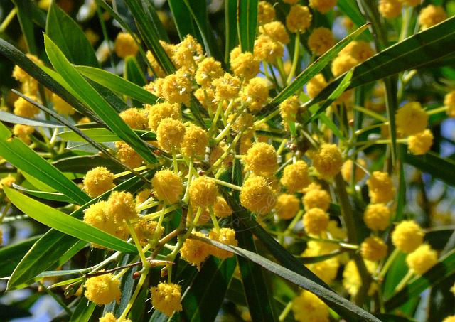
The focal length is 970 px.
* **the yellow flower ball at (257,195) width, estimated:** 0.010 meters
* **width (the green leaf at (59,240)):** 0.007 meters
* **real distance the green leaf at (59,240) to the yellow flower ball at (257,195):** 0.053 meters
